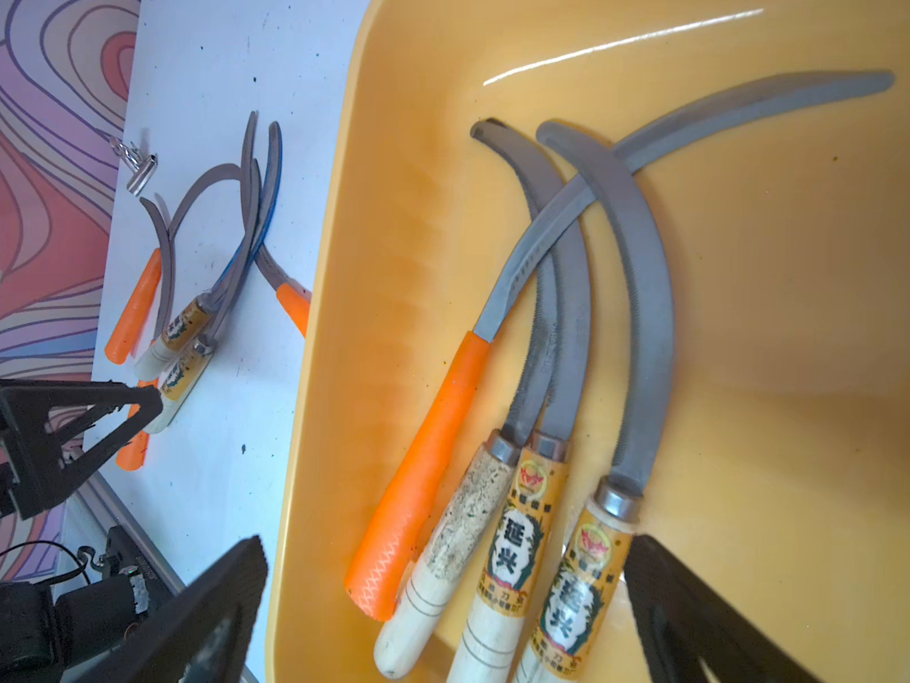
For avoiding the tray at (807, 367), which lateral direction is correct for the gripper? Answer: Left.
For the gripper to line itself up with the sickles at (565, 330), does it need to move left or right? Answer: Right.
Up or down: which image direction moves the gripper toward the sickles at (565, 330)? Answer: Up.
